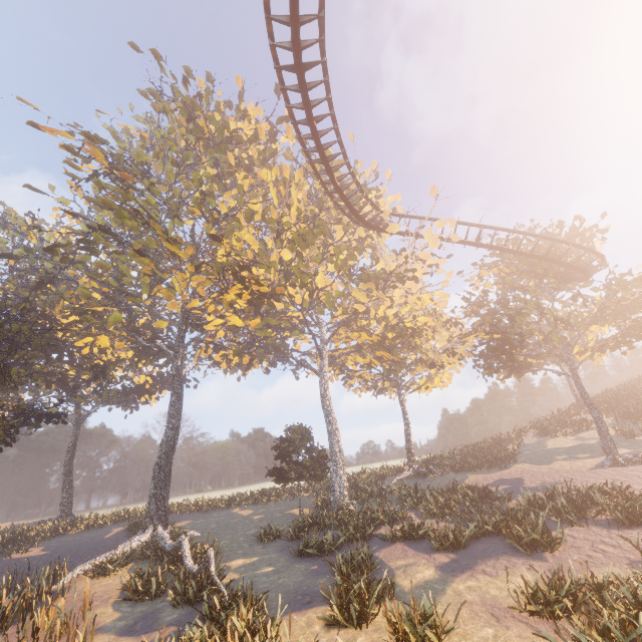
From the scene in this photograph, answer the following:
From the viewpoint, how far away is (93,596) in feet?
49.3

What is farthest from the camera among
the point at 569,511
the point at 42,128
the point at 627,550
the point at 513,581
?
the point at 42,128

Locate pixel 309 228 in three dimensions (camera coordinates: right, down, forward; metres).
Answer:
(-1.00, -8.00, 27.69)

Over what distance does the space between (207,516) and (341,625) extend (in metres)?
22.4

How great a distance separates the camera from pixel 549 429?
3303 cm

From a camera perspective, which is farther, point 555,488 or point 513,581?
point 555,488

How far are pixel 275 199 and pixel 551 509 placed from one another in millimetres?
25627

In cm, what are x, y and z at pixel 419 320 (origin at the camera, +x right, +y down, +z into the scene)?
(934, -5, 3033)

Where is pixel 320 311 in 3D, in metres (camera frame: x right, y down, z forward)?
(-0.04, -0.76, 25.58)

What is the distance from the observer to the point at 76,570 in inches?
693

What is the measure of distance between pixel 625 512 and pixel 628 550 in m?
2.99

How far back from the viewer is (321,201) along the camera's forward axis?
2731 cm

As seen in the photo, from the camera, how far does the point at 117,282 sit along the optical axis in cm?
2584

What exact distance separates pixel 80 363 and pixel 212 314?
724 inches

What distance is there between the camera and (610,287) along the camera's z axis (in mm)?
21953

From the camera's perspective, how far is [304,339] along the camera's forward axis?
133 ft

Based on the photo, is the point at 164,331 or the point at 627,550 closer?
the point at 627,550

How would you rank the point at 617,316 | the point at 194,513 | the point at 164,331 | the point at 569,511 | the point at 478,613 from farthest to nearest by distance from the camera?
1. the point at 164,331
2. the point at 194,513
3. the point at 617,316
4. the point at 569,511
5. the point at 478,613

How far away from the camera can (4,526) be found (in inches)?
1196

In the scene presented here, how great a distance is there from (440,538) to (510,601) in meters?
4.47

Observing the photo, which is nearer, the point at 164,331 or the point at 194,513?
the point at 194,513

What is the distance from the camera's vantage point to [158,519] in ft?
74.6

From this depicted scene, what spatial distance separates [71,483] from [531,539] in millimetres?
39737
